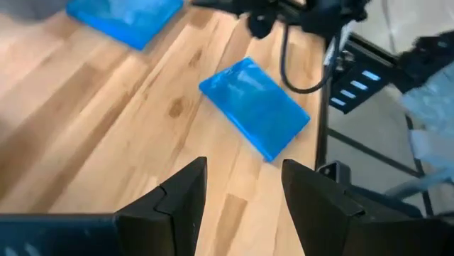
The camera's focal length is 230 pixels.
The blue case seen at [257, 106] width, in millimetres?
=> 181 mm.
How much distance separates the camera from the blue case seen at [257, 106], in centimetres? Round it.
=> 43 cm.
